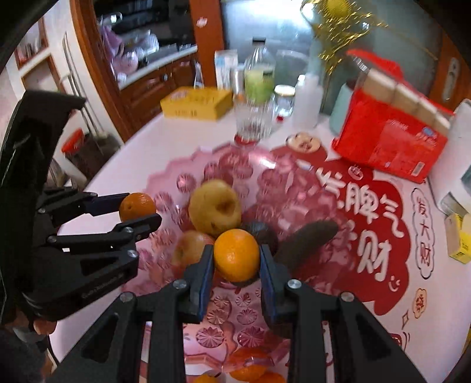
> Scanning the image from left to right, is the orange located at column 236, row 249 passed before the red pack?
yes
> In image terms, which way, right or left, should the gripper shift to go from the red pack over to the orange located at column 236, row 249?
left
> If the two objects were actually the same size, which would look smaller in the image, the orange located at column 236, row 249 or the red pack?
the red pack
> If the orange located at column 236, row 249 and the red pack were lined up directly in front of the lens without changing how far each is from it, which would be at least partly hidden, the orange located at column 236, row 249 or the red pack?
the red pack
